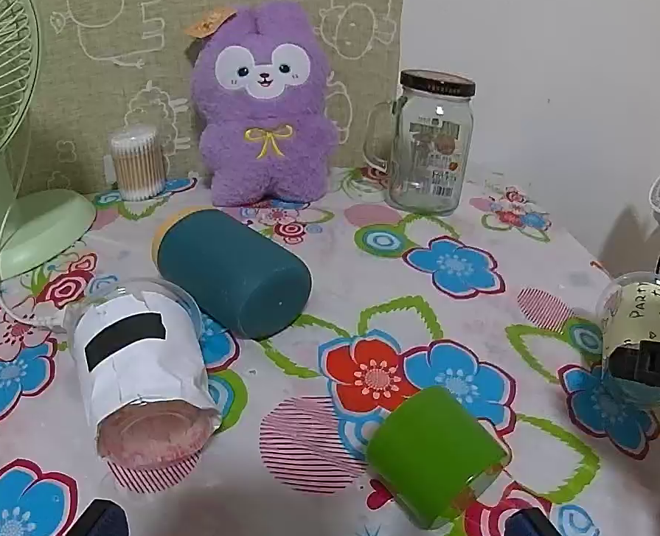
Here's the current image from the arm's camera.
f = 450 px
### Tell me the distance from the viewpoint to point (44, 329). No need to be exact. Tell me briefly.
It's about 29 centimeters away.

### How far does the camera sit from point (226, 61)? No need to be exact. Tell me briefly.
Somewhere near 41 centimeters.

### Guess how far point (658, 451) is from the lens. No need to be exact. Tell me briefly.
The depth is 22 centimeters.

### Give the depth of point (594, 315) relative to the camera. No need to be exact. Tell me briefly.
Roughly 33 centimeters.

### Where along the depth axis is point (340, 107), counting from the camera? No need to be exact. Tell me briefly.
It's about 52 centimeters away.

### What's the depth of point (560, 475) in this frame? No need to be exact. Tell me briefly.
21 centimeters, roughly.

### What's the depth to point (409, 177)? No need to be exact. Tell me briefly.
The depth is 44 centimeters.

